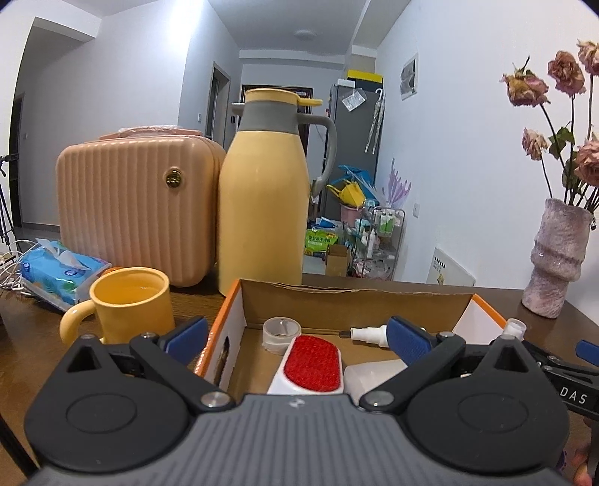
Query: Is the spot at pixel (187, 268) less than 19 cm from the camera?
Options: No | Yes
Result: No
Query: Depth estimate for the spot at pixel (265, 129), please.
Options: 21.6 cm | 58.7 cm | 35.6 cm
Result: 35.6 cm
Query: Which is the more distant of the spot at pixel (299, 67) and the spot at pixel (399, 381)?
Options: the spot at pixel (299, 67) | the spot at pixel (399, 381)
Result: the spot at pixel (299, 67)
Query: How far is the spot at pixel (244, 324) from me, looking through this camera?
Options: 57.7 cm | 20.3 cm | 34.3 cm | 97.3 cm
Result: 34.3 cm
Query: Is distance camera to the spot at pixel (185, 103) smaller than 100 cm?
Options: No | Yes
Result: No
